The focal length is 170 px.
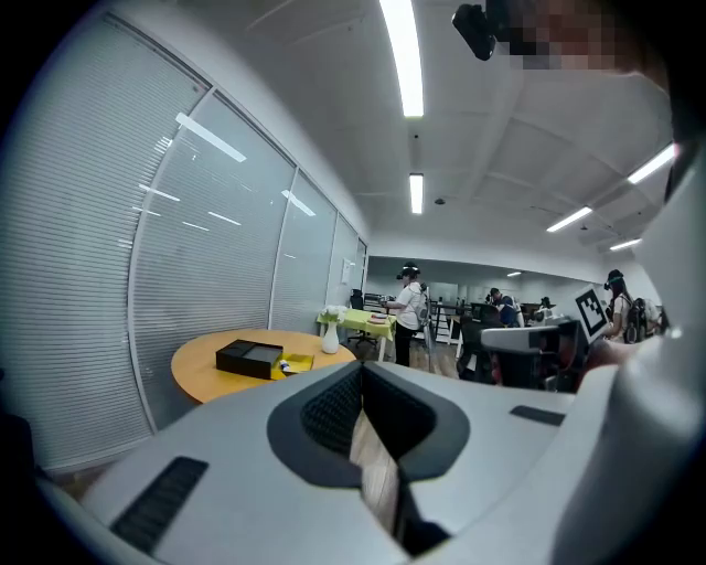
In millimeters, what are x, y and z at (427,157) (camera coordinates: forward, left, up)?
(2605, -1376, 2387)

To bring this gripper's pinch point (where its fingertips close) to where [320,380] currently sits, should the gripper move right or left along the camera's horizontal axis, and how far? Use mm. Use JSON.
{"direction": "left", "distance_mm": 27}

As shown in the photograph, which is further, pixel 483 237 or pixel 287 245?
pixel 483 237

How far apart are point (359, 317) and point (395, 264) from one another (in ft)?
10.421

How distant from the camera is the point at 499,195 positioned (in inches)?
120.72

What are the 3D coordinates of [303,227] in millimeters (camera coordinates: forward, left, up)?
(1830, 596, 625)

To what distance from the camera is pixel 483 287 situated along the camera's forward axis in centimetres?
449.5

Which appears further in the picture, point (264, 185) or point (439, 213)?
point (439, 213)

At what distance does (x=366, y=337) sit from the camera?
3477 mm

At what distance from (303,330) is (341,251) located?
149.8 centimetres

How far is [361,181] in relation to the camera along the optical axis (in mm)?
3454

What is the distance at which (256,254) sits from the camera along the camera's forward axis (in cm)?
126.8

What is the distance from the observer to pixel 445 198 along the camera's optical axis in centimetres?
382.0

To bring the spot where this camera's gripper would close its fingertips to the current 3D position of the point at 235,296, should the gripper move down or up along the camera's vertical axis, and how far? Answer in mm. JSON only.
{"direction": "down", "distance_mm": 58}

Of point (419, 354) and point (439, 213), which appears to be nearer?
point (419, 354)

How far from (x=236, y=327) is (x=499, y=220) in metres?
5.769

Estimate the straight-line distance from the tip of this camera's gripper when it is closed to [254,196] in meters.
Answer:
1.519

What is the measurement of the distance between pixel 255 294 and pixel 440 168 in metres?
3.861

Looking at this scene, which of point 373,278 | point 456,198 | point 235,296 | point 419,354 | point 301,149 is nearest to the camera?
point 235,296

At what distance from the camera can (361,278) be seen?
4284 mm

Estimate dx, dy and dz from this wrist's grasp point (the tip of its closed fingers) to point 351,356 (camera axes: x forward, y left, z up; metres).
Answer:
(0.858, 0.033, -0.408)

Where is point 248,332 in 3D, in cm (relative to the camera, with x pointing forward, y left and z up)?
(109.8, 80.0, -38.3)

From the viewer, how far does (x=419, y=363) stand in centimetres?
258.9

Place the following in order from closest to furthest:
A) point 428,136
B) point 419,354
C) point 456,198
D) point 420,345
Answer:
point 428,136, point 419,354, point 420,345, point 456,198

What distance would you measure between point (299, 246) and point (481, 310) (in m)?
1.982

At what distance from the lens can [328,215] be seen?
231.6cm

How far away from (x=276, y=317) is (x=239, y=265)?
0.642 metres
